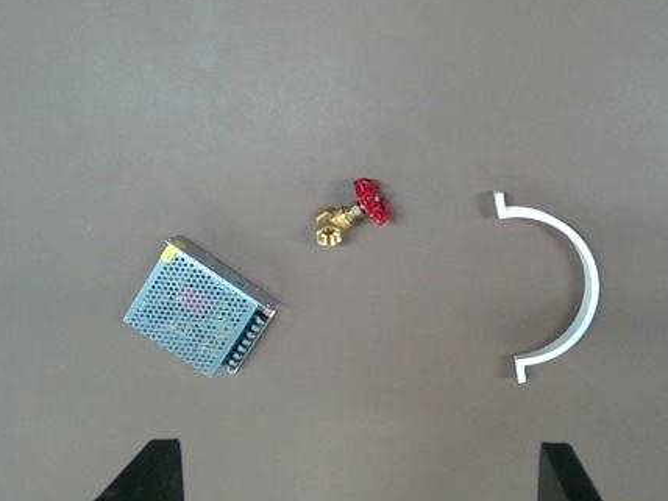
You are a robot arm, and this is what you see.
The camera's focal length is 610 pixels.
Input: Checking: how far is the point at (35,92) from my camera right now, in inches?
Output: ~26.0 in
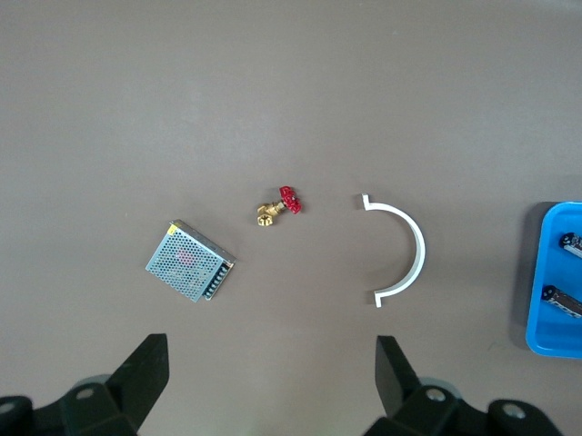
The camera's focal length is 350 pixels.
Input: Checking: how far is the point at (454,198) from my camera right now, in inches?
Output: ~23.5 in
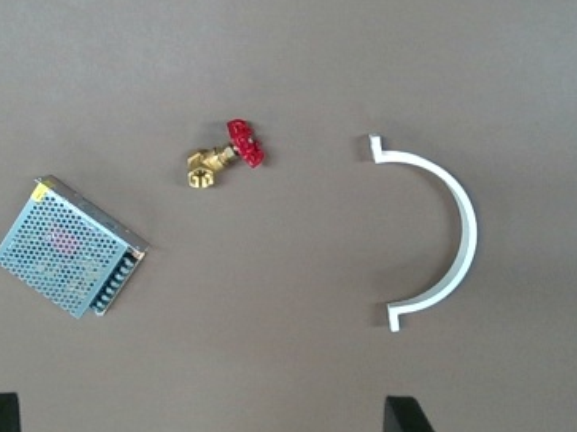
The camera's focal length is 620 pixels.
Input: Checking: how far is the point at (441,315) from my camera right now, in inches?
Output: ~25.9 in
